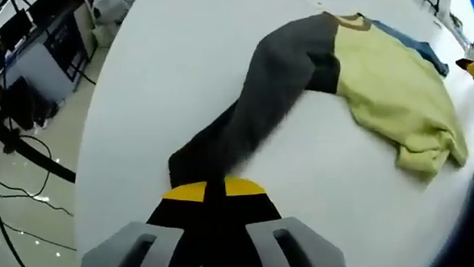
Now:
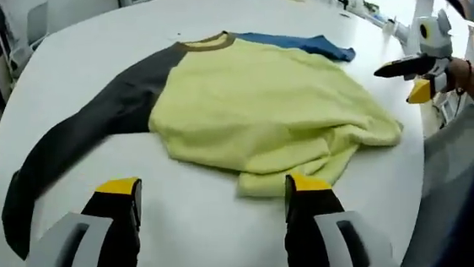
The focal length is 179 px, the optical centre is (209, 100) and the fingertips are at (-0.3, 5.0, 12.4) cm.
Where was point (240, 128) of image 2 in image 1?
[405, 110]
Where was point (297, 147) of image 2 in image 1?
[426, 137]
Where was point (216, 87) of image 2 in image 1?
[373, 68]
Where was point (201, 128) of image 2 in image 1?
[381, 102]
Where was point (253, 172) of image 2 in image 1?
[408, 148]
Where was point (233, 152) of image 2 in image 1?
[402, 128]
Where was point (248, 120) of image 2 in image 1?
[409, 105]
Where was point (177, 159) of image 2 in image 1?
[360, 124]
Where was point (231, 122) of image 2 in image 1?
[400, 103]
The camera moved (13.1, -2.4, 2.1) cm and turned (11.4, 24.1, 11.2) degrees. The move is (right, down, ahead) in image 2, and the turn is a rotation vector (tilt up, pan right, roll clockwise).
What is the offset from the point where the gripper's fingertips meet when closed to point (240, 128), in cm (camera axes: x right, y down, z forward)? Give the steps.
Same point in image 1: (405, 110)
Lens distortion: too large to triangulate
Estimated depth ≈ 17.4 cm
Right of the camera = (x − centre x) × depth / focal length = (240 − 209) × 17.4 / 179 = 3.0 cm
Down from the camera = (y − centre y) × depth / focal length = (128 − 100) × 17.4 / 179 = 2.7 cm
Offset = (right, down, depth) − fingertips = (3.0, 2.7, 17.4) − (-0.3, 5.0, 12.4) = (3.3, -2.3, 5.0) cm
Is that point where the fingertips would close? no
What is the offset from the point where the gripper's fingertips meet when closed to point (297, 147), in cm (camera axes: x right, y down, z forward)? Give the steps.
Same point in image 1: (426, 137)
Lens distortion: too large to triangulate
Estimated depth ≈ 17.0 cm
Right of the camera ≈ 9.3 cm
Down from the camera ≈ 5.0 cm
Offset = (right, down, depth) − fingertips = (9.3, 5.0, 17.0) − (-0.3, 5.0, 12.4) = (9.6, 0.0, 4.6) cm
Is that point where the fingertips would close? no
